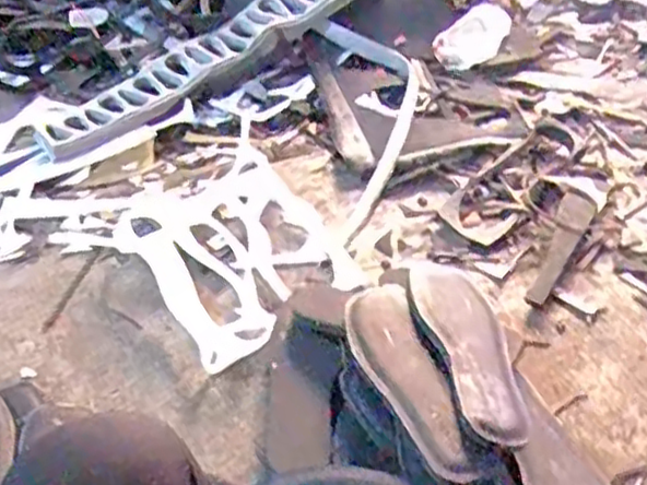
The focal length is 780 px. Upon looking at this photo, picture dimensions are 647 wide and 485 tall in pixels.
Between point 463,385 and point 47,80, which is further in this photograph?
point 47,80

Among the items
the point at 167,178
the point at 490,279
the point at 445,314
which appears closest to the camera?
the point at 445,314

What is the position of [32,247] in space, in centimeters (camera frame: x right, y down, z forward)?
(-39.1, 0.7, 104.2)

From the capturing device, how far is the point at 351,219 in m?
1.035

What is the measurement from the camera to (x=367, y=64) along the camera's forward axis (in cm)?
136.1

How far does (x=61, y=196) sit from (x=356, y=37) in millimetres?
597

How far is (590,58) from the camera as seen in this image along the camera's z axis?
1.305 m

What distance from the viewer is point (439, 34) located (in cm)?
135.8

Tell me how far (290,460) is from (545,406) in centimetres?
26.6

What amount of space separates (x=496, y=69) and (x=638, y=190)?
1.144 feet

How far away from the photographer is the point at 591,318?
90.1cm

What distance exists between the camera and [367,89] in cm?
131.0

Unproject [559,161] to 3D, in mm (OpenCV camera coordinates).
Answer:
(333, -115, 1105)

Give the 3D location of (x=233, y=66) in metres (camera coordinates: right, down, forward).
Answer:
(-0.160, -0.313, 1.378)

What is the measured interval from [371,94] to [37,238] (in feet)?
1.901

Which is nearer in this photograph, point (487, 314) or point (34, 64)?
point (487, 314)

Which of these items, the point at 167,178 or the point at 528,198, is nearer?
the point at 528,198

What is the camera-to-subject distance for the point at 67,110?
50.64 inches

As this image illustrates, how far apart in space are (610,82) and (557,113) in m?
0.124

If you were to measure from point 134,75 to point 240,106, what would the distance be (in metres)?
0.291

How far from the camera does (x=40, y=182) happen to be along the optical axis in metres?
1.149

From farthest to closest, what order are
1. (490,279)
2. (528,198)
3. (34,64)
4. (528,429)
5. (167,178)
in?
(34,64)
(167,178)
(528,198)
(490,279)
(528,429)

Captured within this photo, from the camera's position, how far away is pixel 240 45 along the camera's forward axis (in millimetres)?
1466
